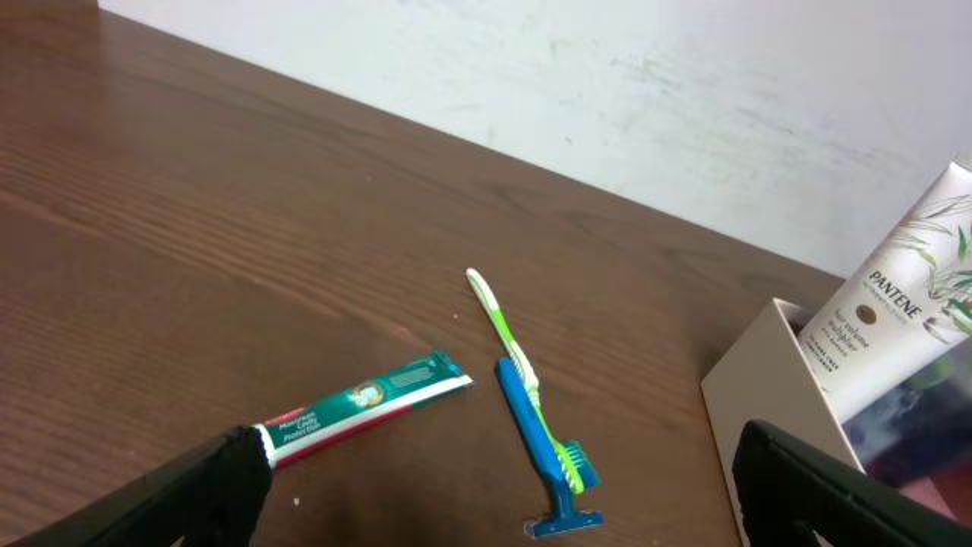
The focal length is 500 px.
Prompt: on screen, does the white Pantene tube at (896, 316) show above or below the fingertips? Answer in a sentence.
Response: The white Pantene tube at (896, 316) appears above the fingertips in the image.

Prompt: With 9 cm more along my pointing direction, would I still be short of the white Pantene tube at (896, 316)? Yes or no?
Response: yes

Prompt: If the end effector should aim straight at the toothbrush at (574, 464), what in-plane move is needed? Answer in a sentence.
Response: For the TCP to aim directly at the toothbrush at (574, 464), the required in-plane correction is 4.7 cm right and 14.3 cm down.

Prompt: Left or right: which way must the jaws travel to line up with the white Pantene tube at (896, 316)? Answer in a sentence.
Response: To line up with the white Pantene tube at (896, 316), the gripper must shift right.

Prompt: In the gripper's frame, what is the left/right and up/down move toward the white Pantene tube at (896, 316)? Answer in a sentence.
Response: The in-plane displacement from the gripper axis to the white Pantene tube at (896, 316) amounts to 20.8 cm right and 5.6 cm down.

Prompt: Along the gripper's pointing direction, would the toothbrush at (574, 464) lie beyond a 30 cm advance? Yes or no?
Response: no

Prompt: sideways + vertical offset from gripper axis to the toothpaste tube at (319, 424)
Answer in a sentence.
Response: The in-plane displacement from the gripper axis to the toothpaste tube at (319, 424) amounts to 8.2 cm left and 9.7 cm down.

